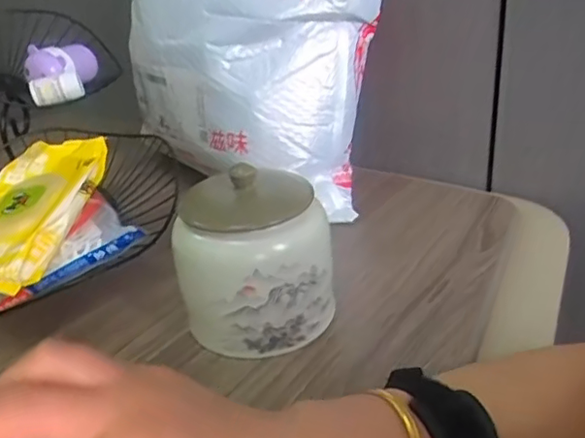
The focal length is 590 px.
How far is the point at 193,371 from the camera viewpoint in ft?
1.42

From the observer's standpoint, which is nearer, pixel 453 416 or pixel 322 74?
pixel 453 416

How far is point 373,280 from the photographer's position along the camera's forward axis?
0.52m

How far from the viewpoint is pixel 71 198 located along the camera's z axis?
51.0 cm

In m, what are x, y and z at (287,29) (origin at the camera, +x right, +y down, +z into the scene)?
(-0.005, -0.180, 0.555)

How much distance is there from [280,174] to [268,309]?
0.10 metres

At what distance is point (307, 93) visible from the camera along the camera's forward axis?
588mm

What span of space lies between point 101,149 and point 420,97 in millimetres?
391

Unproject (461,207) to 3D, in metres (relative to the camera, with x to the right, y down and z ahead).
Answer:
(0.185, -0.012, 0.642)

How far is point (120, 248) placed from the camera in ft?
1.68

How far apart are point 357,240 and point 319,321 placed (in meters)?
0.15

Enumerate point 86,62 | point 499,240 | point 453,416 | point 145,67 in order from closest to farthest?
point 453,416 → point 499,240 → point 145,67 → point 86,62

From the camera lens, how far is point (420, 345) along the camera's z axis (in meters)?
0.43

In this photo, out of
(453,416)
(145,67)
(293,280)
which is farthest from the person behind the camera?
(145,67)

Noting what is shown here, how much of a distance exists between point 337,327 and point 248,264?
0.10 metres

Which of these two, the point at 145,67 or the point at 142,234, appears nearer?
the point at 142,234

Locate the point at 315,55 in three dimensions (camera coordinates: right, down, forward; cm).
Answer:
(2.3, -16.1, 57.8)

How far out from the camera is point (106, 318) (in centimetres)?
49.7

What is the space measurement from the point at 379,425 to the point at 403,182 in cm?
45.5

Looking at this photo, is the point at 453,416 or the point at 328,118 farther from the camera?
the point at 328,118

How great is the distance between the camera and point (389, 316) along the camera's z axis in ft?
1.53

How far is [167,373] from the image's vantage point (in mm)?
270

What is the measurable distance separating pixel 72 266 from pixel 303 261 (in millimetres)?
213
